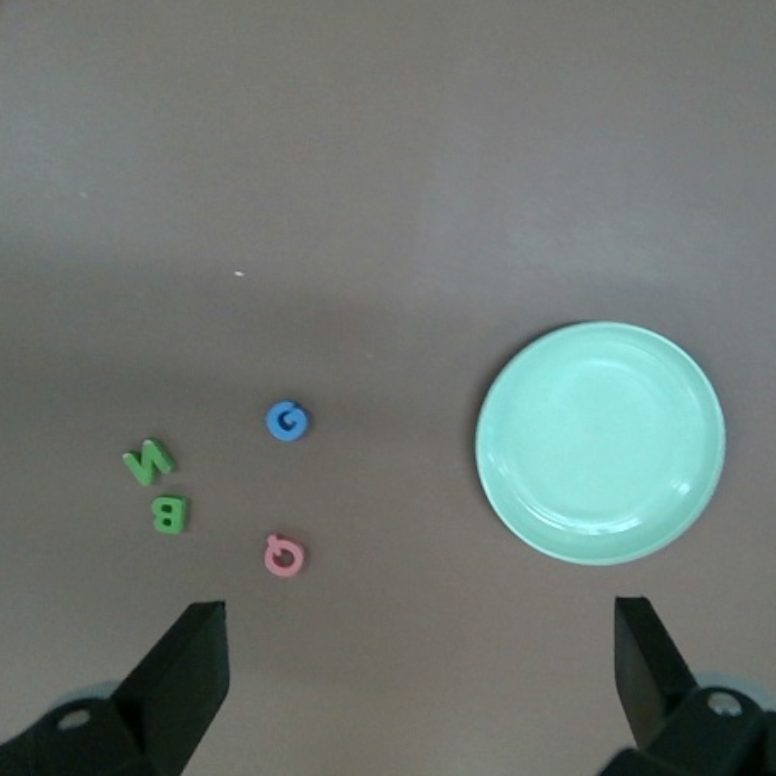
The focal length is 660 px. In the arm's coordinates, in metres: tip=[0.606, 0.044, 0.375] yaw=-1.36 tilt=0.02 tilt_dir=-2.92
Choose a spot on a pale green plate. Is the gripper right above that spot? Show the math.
Pale green plate: at (601, 423)
Spot straight below the gripper: (446, 383)
Gap right in the picture ≈ 0.127 m
Gap up in the picture ≈ -0.035 m
Picture right, in the arm's axes = (cos(yaw), sin(yaw)) = (cos(-1.36), sin(-1.36)) = (0.209, -0.978)
Picture up, in the arm's axes = (-sin(yaw), cos(yaw)) = (0.978, 0.209)
Move = gap right × picture right + gap up × picture up = 0.127 × (0.209, -0.978) + (-0.035) × (0.978, 0.209) = (-0.008, -0.132) m
Goal = tip + move = (0.606, 0.044) + (-0.008, -0.132) = (0.598, -0.088) m
Length of the move = √((-0.008)² + (-0.132)²) = 0.132 m
Lined up (within 0.02 m)? 0.132 ≥ 0.02, so no
